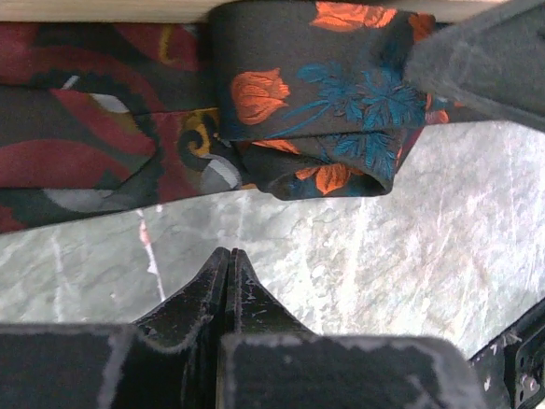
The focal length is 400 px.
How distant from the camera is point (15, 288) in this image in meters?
0.136

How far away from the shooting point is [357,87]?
0.139 meters

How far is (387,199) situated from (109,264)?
0.162m

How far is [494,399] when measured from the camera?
1.171 ft

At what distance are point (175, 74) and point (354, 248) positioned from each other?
0.137 meters

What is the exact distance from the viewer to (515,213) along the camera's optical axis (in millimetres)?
337

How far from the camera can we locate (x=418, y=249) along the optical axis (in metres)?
0.268

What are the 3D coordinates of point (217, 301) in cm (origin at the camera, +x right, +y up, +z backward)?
(-1.3, -2.2, -9.3)

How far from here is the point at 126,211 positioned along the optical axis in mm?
155

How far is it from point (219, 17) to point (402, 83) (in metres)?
0.068

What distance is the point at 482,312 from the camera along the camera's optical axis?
1.076ft

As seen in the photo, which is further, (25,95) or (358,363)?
(25,95)

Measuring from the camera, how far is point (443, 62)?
0.120m

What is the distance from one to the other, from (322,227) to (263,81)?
0.339 feet

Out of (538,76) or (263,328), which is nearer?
(263,328)

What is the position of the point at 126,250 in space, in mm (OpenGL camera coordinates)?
(-58, -18, -157)

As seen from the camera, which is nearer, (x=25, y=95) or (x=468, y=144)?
(x=25, y=95)

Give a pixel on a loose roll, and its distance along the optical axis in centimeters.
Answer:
(319, 103), 13.5 centimeters
